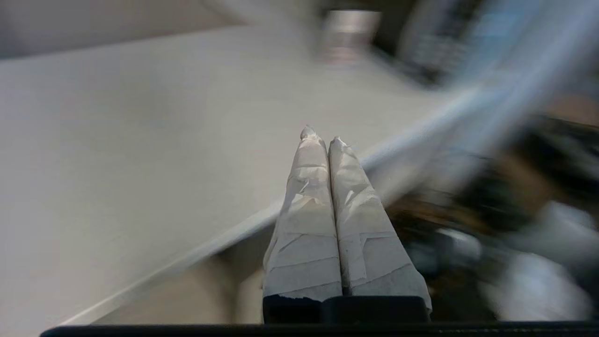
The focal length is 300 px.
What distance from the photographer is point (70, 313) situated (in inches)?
13.44

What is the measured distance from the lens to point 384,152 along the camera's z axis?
0.66 m
